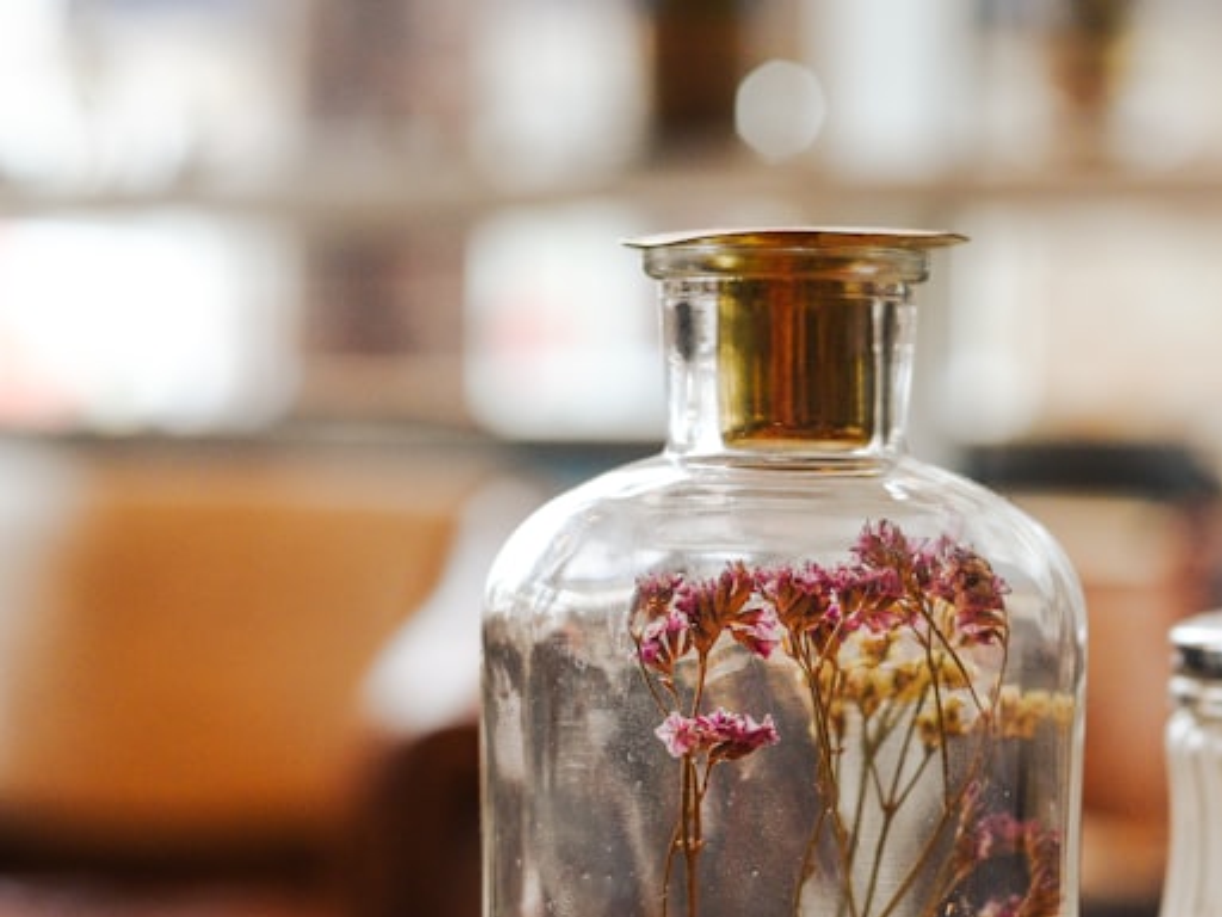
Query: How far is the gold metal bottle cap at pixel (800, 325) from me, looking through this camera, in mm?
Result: 576 mm.
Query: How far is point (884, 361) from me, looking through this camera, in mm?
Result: 586 mm.
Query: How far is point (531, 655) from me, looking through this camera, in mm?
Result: 574 mm.
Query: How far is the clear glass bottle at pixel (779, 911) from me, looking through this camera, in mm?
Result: 569 mm.
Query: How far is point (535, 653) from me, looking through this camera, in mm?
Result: 573 mm.
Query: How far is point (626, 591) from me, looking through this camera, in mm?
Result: 567 mm.
